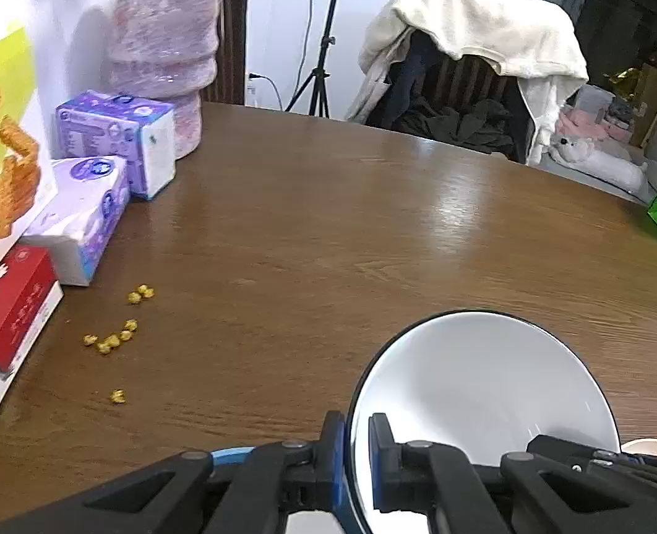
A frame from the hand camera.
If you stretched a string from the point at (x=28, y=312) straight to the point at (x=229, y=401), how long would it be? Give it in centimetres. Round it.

19

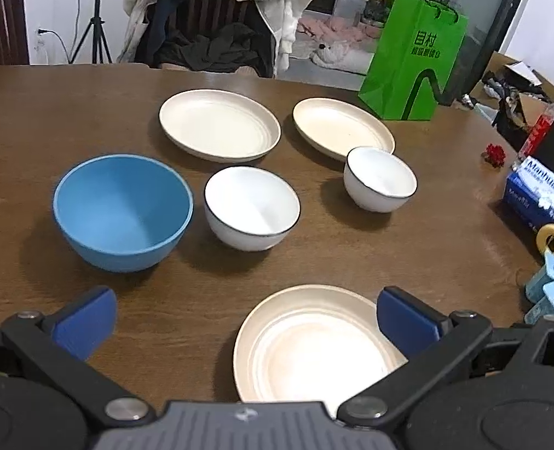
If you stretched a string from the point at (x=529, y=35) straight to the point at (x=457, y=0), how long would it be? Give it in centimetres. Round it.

74

